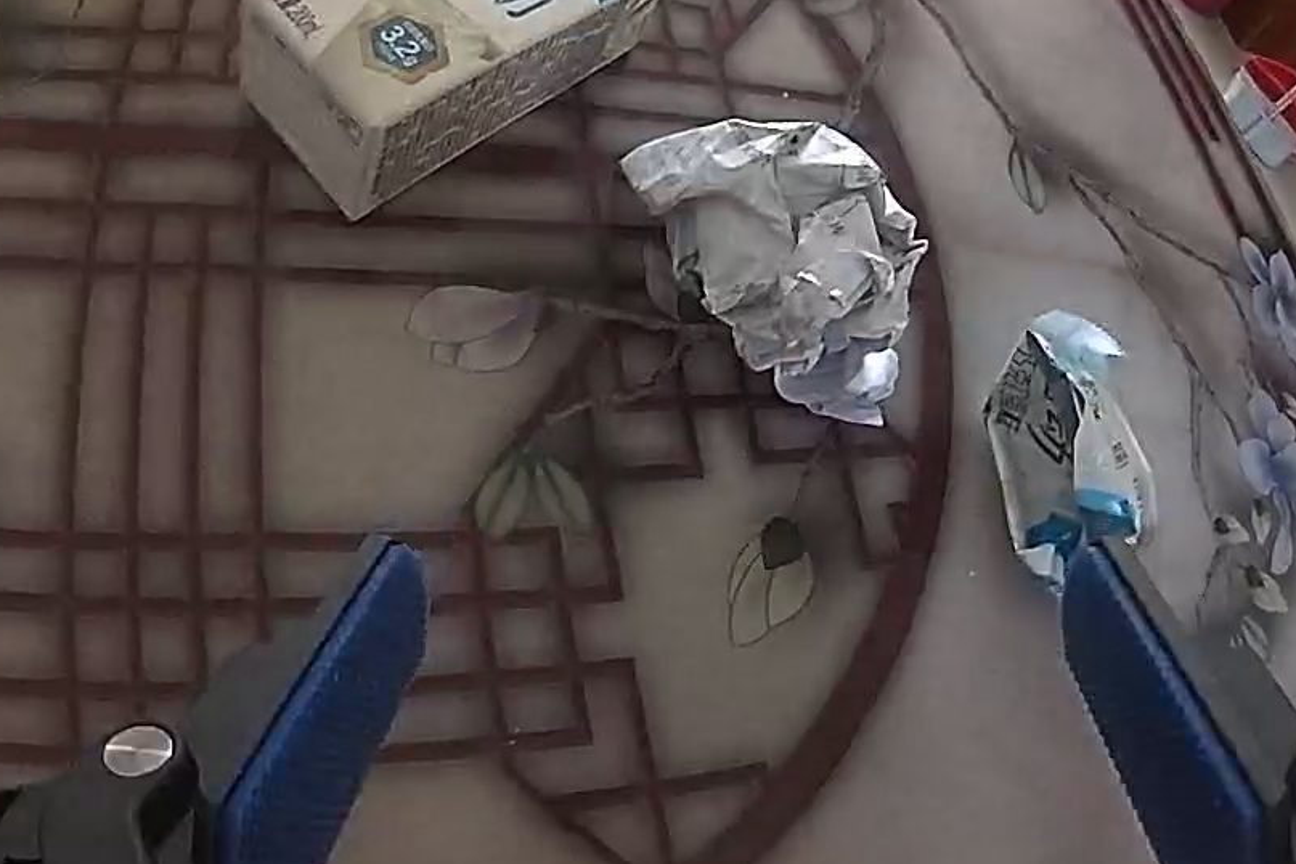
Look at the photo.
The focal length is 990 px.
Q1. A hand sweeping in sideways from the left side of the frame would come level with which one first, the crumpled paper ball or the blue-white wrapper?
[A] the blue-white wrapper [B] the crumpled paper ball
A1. [B]

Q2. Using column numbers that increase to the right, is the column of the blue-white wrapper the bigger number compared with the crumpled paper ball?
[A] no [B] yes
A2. [B]

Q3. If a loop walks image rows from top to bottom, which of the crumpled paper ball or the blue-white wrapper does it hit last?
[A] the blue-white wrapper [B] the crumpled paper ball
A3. [A]

